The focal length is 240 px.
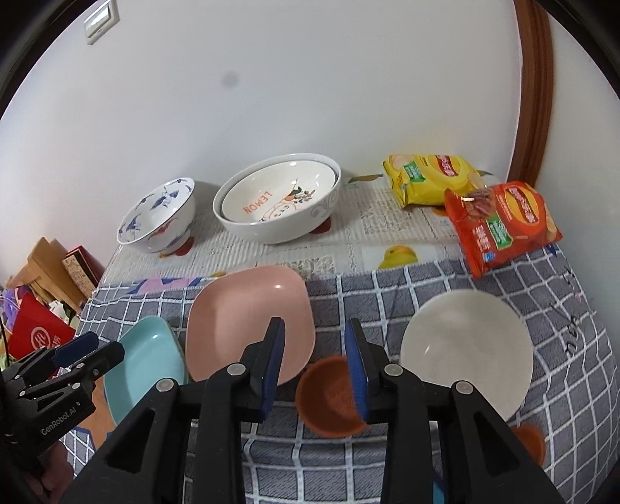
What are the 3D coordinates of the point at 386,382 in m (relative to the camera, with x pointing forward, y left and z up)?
(0.069, -0.023, -0.039)

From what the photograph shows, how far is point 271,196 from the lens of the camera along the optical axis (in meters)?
0.41

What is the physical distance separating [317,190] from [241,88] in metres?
0.23

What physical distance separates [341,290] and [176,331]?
0.722ft

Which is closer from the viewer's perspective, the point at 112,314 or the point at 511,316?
the point at 511,316

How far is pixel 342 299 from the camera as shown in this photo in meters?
0.26

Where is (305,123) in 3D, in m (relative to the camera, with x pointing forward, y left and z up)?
(0.363, 0.016, 0.243)

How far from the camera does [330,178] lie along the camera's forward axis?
34.3 centimetres

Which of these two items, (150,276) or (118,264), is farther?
(118,264)

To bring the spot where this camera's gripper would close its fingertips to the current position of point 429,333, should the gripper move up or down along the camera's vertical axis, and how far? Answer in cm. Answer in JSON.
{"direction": "down", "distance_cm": 2.3}

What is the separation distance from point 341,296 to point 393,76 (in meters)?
0.37

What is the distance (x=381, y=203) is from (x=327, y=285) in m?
0.18

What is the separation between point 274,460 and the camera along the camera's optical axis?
6.03 inches

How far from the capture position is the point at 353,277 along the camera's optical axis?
0.903 ft

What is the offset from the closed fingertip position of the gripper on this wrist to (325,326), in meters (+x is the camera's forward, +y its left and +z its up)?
(0.116, -0.010, -0.029)

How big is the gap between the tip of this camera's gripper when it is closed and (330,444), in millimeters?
121

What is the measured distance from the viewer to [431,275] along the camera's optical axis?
25.3 centimetres

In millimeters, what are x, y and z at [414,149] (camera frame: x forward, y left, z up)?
(393, -192, 220)

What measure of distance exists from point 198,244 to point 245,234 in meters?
0.14

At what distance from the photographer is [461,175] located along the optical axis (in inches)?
12.49

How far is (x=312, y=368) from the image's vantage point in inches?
7.50

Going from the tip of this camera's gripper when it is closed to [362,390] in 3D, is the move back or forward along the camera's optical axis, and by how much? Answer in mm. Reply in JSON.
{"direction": "back", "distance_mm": 60}

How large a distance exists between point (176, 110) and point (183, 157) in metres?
0.10

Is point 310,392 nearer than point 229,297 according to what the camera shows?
Yes

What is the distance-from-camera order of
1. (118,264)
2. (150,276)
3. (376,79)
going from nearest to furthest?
1. (376,79)
2. (150,276)
3. (118,264)

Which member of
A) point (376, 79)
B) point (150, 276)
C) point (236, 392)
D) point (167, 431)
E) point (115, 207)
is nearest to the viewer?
point (167, 431)

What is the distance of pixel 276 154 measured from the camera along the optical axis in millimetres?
402
